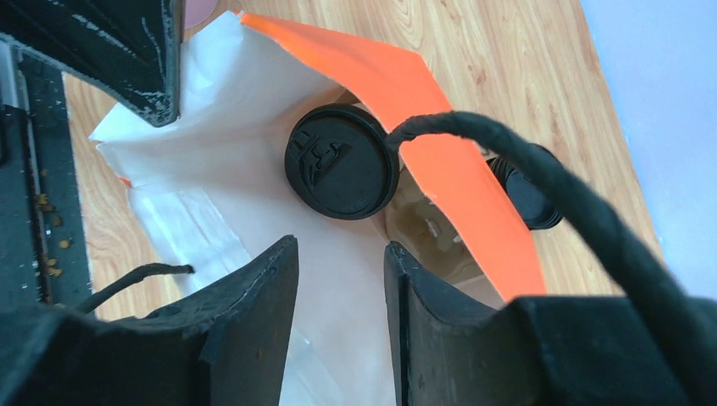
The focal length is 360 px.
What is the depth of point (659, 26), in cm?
49.6
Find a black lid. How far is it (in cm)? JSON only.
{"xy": [339, 161], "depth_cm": 26.8}
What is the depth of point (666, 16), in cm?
48.6
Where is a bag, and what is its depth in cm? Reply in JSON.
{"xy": [202, 164], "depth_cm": 22.1}
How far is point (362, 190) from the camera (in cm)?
27.1
